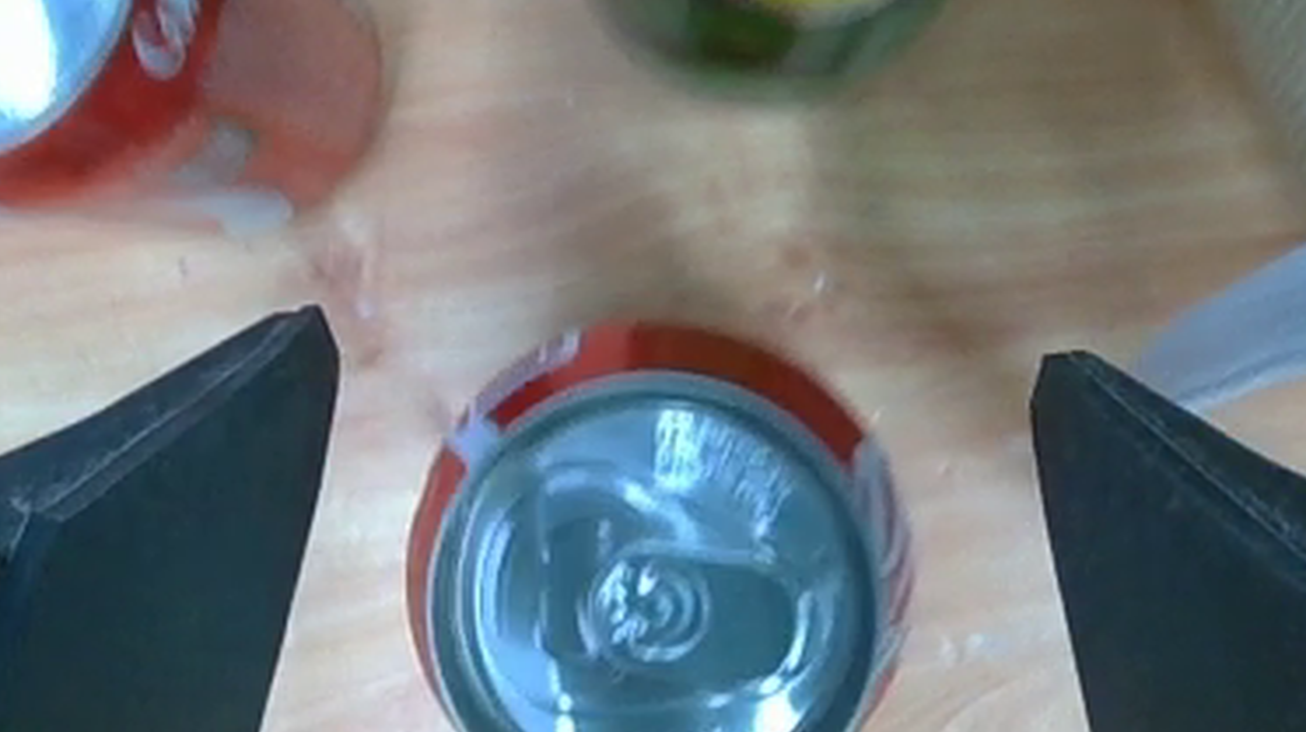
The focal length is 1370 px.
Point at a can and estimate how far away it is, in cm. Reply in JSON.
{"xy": [660, 555], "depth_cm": 16.0}
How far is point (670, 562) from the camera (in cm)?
16.0
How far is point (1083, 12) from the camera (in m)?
0.28
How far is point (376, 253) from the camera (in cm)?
27.7
